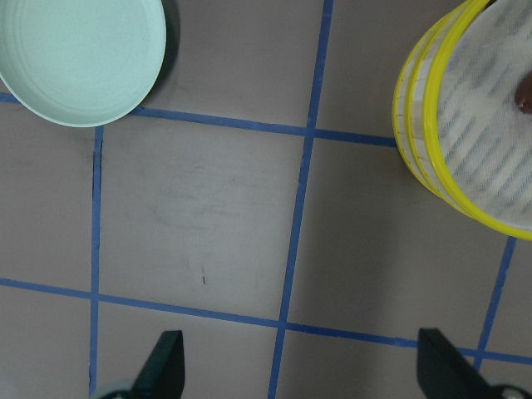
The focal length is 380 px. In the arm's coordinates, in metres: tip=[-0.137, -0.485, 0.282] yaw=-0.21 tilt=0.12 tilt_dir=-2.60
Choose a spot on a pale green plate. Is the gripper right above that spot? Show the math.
Pale green plate: pixel (81, 60)
Spot straight below the gripper: (301, 203)
Error right in the picture ≈ -0.245 m
Error up in the picture ≈ 0.162 m
Picture right, in the arm's axes = (cos(yaw), sin(yaw)) = (cos(-0.21), sin(-0.21)) = (0.978, -0.208)
Picture up, in the arm's axes = (-sin(yaw), cos(yaw)) = (0.208, 0.978)
Move = error right × picture right + error up × picture up = -0.245 × (0.978, -0.208) + 0.162 × (0.208, 0.978) = (-0.206, 0.209) m
Target = tip + move = (-0.137, -0.485) + (-0.206, 0.209) = (-0.343, -0.276) m
Distance to move = √((-0.206)² + 0.209²) = 0.293 m
Lined up (within 0.02 m)? 0.293 ≥ 0.02, so no
